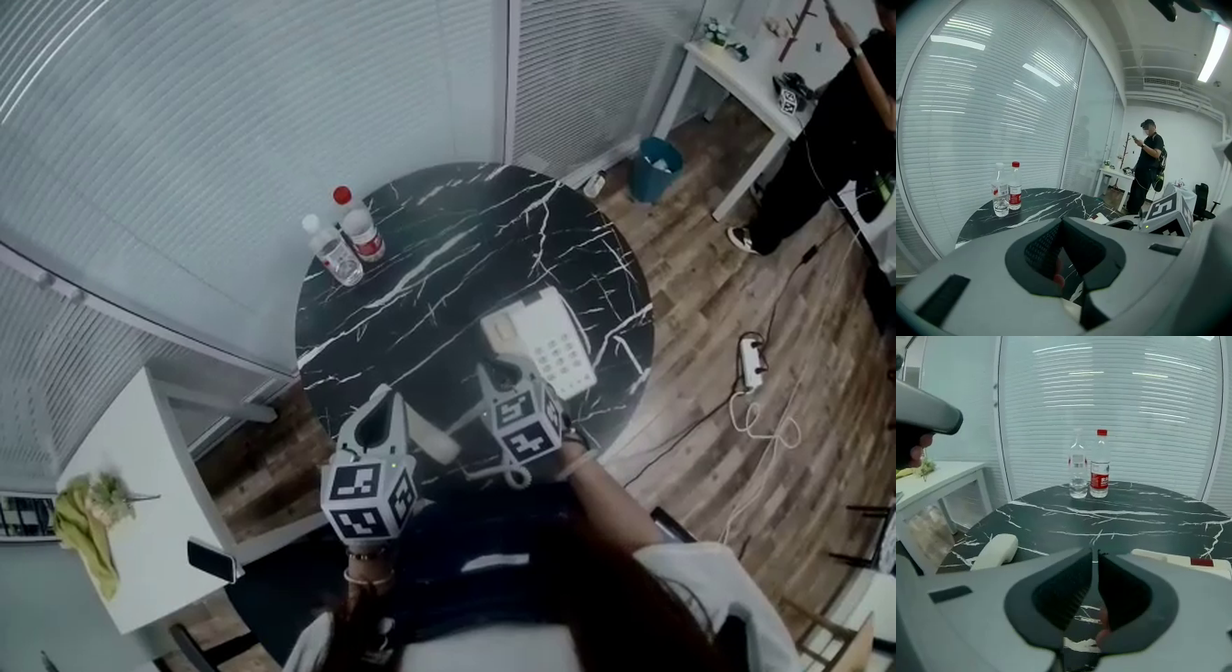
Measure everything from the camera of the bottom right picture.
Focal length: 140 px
measured depth of point x=1117, y=534 ... 0.31 m
camera-to-white handset located at x=993, y=550 distance ... 0.24 m
farther object (point x=1001, y=376 | point x=1176, y=511) ... point x=1001, y=376
est. distance the white handset located at x=993, y=550 to point x=1134, y=404 ... 0.65 m
point x=1134, y=404 depth ... 0.42 m
deeper object, point x=1116, y=545 vs point x=999, y=555 ... point x=1116, y=545
point x=1100, y=361 z distance from camera ... 0.37 m
point x=1176, y=511 ↔ point x=999, y=555 distance ... 0.48 m
